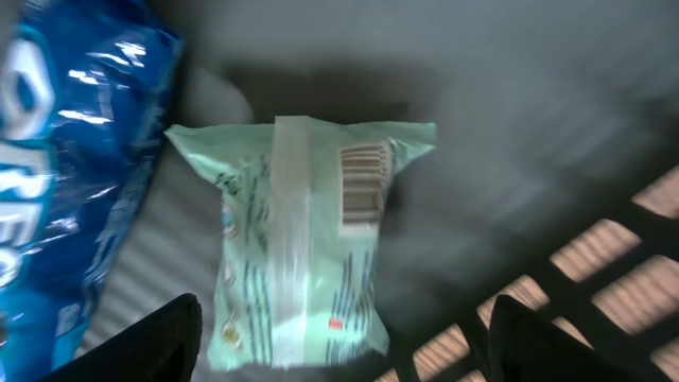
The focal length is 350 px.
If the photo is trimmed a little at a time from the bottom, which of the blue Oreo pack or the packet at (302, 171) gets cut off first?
the packet
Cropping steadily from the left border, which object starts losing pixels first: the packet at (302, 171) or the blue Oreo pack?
the blue Oreo pack
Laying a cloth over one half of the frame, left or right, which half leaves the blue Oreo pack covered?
left
